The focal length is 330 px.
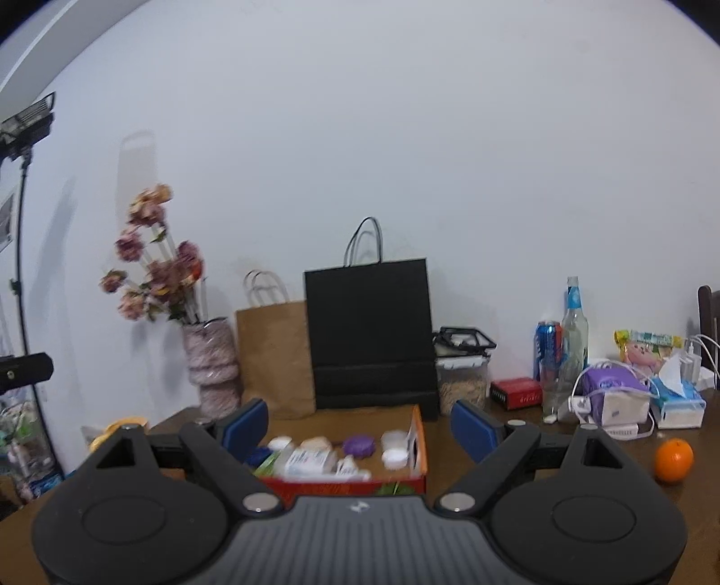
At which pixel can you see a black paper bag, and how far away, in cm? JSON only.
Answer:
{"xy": [369, 335], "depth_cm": 66.1}

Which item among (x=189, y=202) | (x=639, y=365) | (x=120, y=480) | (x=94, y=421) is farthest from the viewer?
(x=94, y=421)

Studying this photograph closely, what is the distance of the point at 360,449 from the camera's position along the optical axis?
20.90 inches

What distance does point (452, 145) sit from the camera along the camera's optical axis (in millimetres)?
677

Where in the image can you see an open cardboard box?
(416, 443)

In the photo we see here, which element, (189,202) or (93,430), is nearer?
(189,202)

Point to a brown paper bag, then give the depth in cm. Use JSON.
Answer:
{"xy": [275, 360], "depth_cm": 74.8}

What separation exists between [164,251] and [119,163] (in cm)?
45.3

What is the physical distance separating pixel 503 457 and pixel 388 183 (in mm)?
736

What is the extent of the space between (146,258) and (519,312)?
3.385ft

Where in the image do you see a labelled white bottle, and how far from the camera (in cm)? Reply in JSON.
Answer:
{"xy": [308, 461], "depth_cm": 45.3}

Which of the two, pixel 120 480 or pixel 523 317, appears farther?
pixel 523 317

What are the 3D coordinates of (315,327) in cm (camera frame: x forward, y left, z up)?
(68.2, 9.3, -0.5)

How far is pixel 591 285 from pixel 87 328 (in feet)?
5.301

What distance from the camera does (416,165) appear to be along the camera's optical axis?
27.51 inches

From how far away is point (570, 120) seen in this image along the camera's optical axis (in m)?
0.606

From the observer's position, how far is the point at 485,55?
0.618 meters

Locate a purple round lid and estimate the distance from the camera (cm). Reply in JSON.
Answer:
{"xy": [359, 446], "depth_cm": 53.9}

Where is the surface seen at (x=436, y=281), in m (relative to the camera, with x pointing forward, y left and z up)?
(0.729, -0.169, 0.098)

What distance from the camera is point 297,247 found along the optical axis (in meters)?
0.773

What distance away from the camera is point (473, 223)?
2.283 ft

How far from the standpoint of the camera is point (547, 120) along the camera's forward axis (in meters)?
0.620
